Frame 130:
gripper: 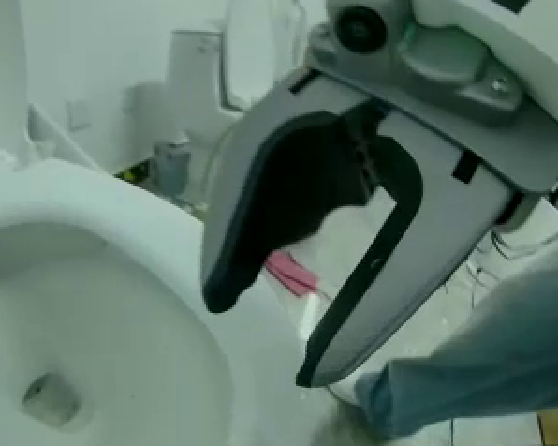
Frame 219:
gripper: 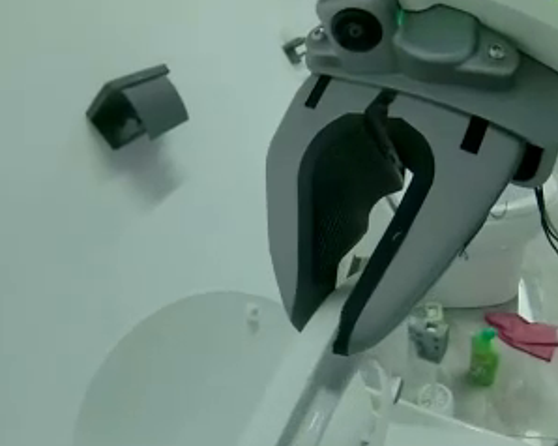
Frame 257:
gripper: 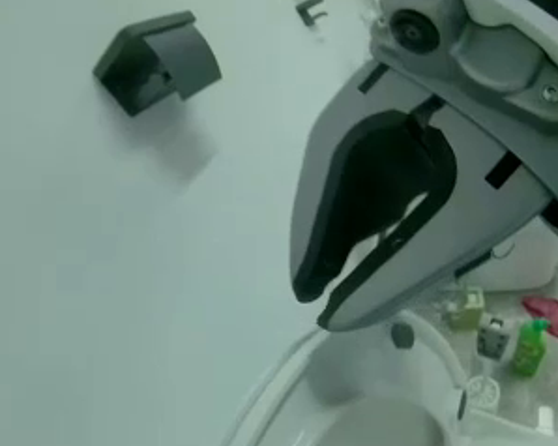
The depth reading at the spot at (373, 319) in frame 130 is 4.0 in.
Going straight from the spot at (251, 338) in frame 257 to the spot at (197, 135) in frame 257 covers 16.5 in.
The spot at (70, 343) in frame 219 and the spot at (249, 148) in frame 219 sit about 30.0 in from each other.
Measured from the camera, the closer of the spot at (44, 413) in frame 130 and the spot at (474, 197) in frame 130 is the spot at (474, 197) in frame 130.
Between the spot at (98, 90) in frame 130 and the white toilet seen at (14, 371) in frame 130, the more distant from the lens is the spot at (98, 90) in frame 130.
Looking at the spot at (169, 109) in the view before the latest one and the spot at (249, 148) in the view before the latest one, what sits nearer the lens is the spot at (169, 109) in the view before the latest one.
